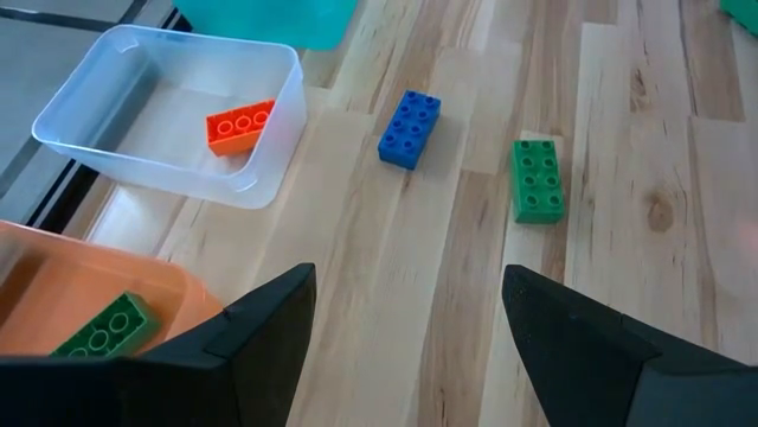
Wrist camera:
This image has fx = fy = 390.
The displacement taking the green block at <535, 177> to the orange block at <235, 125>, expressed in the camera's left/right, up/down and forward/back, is 24 centimeters to the left, 5 centimeters up and 5 centimeters forward.
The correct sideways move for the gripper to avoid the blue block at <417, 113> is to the left.
